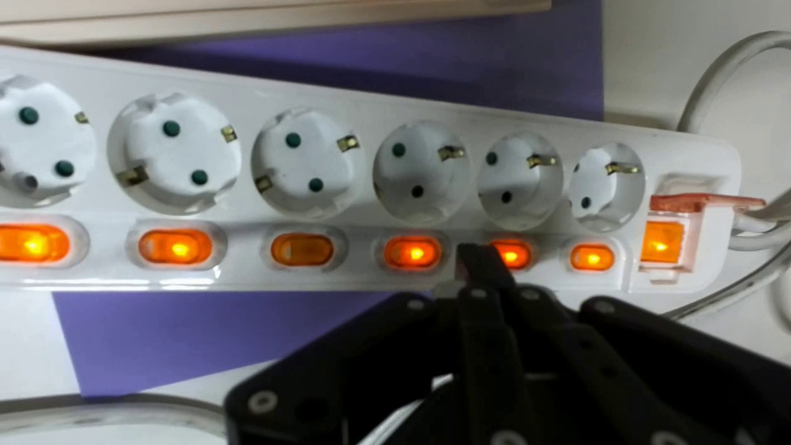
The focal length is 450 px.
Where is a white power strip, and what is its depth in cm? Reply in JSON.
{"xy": [267, 135], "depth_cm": 16.6}
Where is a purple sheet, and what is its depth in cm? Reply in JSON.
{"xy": [149, 339], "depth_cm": 18.9}
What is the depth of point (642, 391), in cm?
8.1
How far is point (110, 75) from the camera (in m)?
0.14
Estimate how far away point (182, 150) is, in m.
0.16
